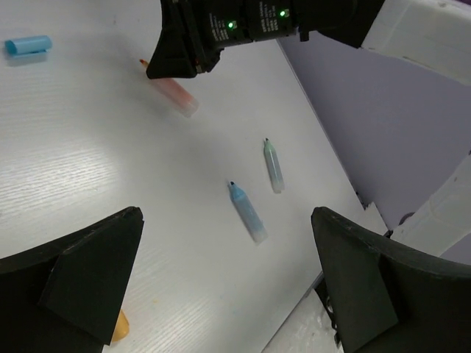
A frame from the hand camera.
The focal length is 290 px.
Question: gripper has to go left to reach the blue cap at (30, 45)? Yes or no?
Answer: yes

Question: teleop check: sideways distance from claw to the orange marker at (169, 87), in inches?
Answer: 3.8 inches left

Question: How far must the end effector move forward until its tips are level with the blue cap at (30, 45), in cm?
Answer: approximately 22.2 centimetres

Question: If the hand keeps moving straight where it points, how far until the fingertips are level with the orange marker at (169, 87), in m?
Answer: approximately 0.302 metres

